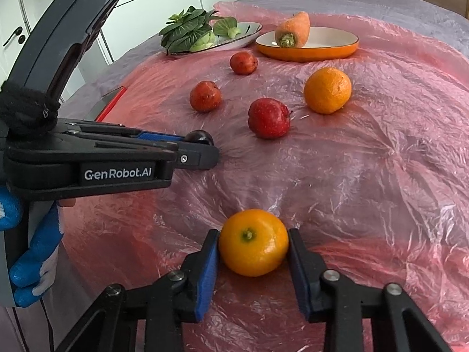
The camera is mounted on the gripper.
Prompt: Of the dark fruit at (242, 62) and the red fruit at (268, 114), is the dark fruit at (242, 62) the one that isn't nearer the camera?
Response: yes

Prompt: Would the red fruit at (268, 114) need a longer hook than the orange at (254, 237) to pull it in to the camera?
Response: yes

Prompt: Would it be correct to say the dark fruit at (242, 62) sits farther from the lens than the orange at (254, 237)?
Response: yes

